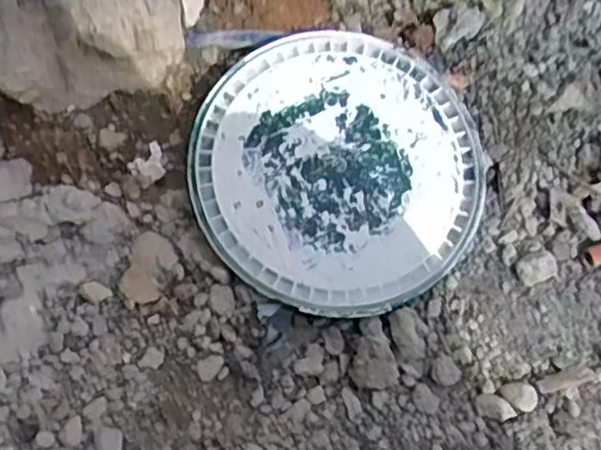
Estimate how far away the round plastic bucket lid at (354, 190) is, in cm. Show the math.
Edge pixels: (187, 168), (487, 168)
Real span ≈ 30.8 cm
Apparent span = 487 − 187 = 300 px
Focal length ≈ 670 px
Depth = focal length × real span / apparent span = 670 × 30.8 / 300 = 68.8 cm
